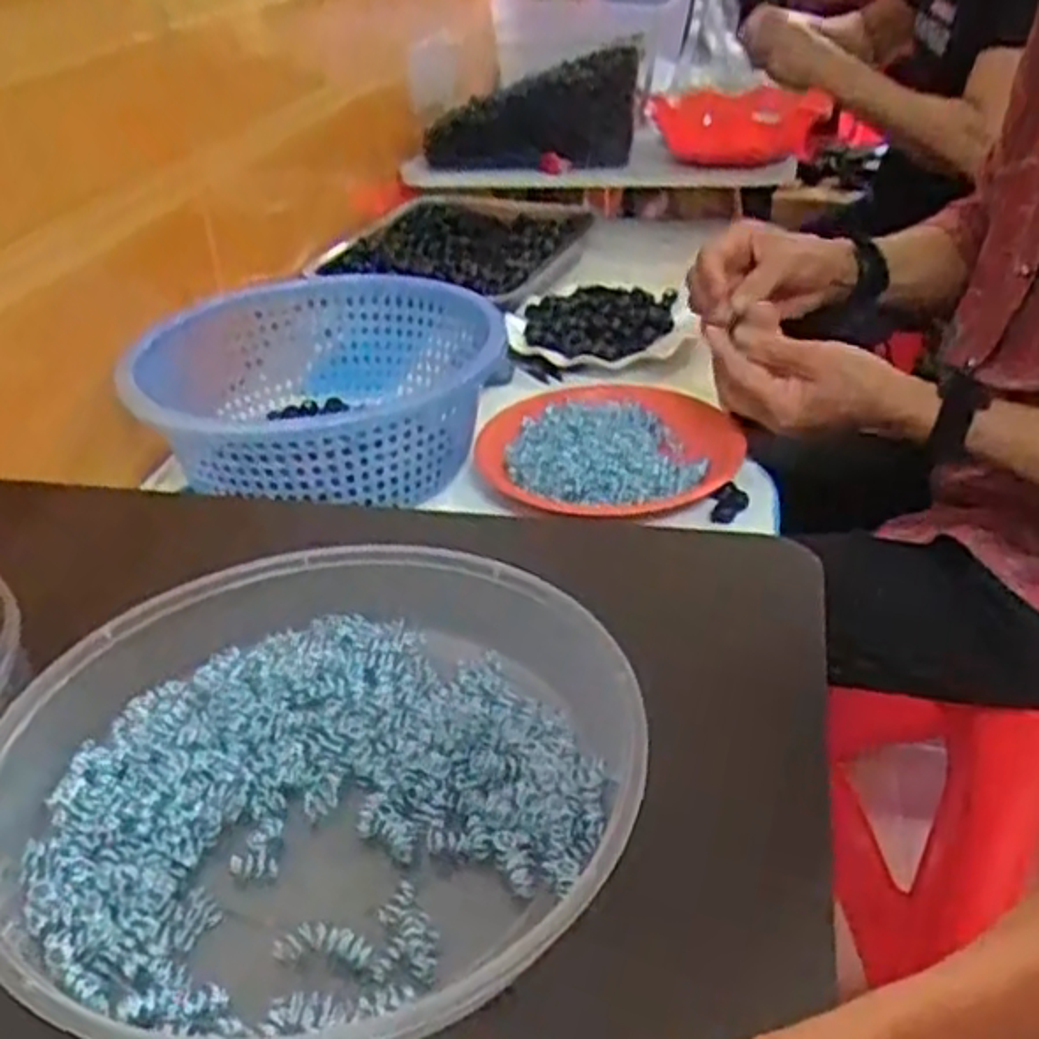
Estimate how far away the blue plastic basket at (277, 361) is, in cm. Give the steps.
Edges: (115, 371), (510, 371)
True size ≈ 29.8 cm
Size in the image = 510 - 115 = 395 px
Focal length ≈ 1050 px
Distance from the camera = focal length · true size / size in the image = 1050 · 29.8 / 395 = 79.2 cm
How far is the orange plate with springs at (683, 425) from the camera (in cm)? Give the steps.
Edges: (473, 450), (746, 450)
True size ≈ 20.1 cm
Size in the image = 746 - 473 = 273 px
Distance from the camera = focal length · true size / size in the image = 1050 · 20.1 / 273 = 77.3 cm
